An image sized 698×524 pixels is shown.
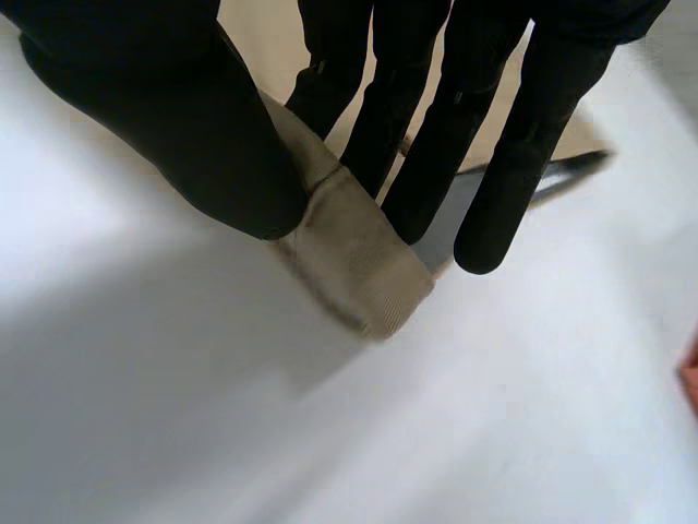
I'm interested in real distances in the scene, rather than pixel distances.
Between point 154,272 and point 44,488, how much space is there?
0.08 meters

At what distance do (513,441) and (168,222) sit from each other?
0.20m

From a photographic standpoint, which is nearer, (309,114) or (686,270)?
(309,114)

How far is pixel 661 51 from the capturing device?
587 mm

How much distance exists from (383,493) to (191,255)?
131 mm

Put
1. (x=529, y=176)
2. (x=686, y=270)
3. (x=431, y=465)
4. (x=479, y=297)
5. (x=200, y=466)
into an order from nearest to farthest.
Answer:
(x=529, y=176) < (x=200, y=466) < (x=431, y=465) < (x=479, y=297) < (x=686, y=270)

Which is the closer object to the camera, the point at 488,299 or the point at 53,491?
the point at 53,491

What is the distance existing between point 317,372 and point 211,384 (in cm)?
4.6

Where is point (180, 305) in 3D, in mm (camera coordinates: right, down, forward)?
(-67, 19, 173)

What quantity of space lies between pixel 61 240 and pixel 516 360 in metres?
0.23

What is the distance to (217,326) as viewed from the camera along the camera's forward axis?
0.580 feet

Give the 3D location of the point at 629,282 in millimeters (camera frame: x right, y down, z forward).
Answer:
(227, 19, 340)

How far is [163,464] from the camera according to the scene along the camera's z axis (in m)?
0.15

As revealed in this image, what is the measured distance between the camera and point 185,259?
180 mm

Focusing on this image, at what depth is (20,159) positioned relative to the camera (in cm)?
16.3

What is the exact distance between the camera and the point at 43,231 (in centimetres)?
16.0

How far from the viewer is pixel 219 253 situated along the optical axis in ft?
0.61

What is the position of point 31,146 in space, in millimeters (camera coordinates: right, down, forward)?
(-123, -44, 167)

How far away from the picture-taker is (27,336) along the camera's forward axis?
0.15 metres

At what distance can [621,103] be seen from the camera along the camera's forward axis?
0.49 m

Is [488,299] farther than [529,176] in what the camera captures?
Yes

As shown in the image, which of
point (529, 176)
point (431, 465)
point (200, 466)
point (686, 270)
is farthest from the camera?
point (686, 270)
